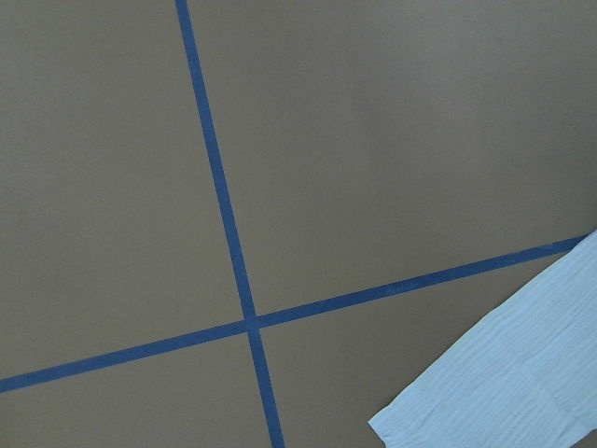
Estimate the distance between the camera and the surface at (x=525, y=212). Answer in a sentence.
The photo places the surface at (x=525, y=212) at a depth of 37.9cm.

Please estimate how far the surface at (x=409, y=99) lies from the surface at (x=448, y=292). Answer in a sentence.
The 3D distance between the surface at (x=409, y=99) and the surface at (x=448, y=292) comes to 17.3cm.

What's the distance from my viewpoint to the surface at (x=553, y=259)? Answer in a sentence.
The camera sees the surface at (x=553, y=259) at a depth of 37.5cm.

If I drew a straight line from the surface at (x=411, y=217) to the surface at (x=142, y=321), how long would it be? Answer in a sentence.
The distance of the surface at (x=411, y=217) from the surface at (x=142, y=321) is about 23.9cm.

How far is the surface at (x=247, y=332) located from the surface at (x=553, y=259)? Answer in a sentence.
The direct distance between the surface at (x=247, y=332) and the surface at (x=553, y=259) works out to 26.9cm.

What is the distance between the camera and the surface at (x=247, y=332)? Answer in a sentence.
The estimated depth of the surface at (x=247, y=332) from the camera is 35.1cm.

The surface at (x=448, y=292): less than 62cm from camera?
yes

If I'm looking through this camera, how far away is the surface at (x=411, y=217)? Answer in a sentence.
From the lens, the surface at (x=411, y=217) is about 37.3cm away.

